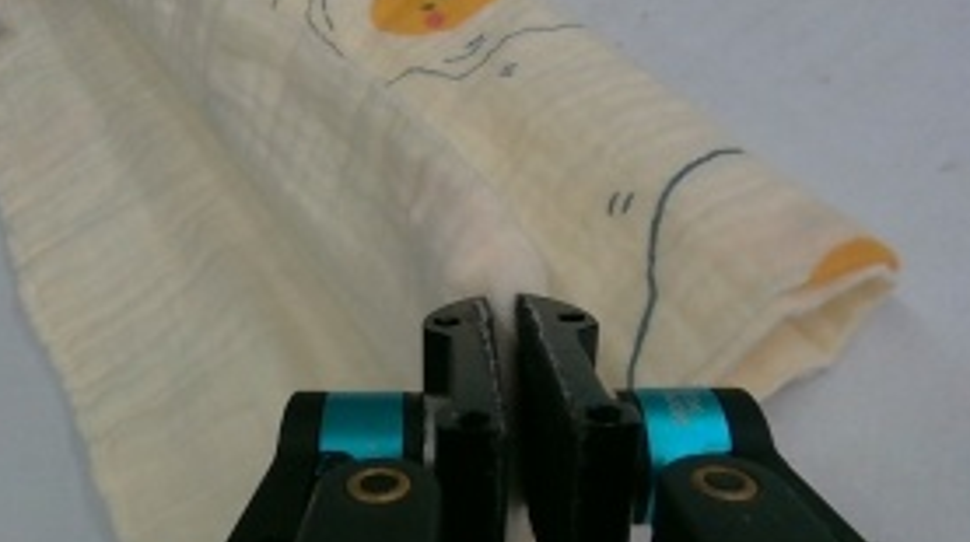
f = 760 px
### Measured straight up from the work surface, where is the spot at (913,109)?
around 0.0 inches

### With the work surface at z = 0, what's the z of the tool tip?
around 1.3 inches

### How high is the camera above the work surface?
around 5.1 inches

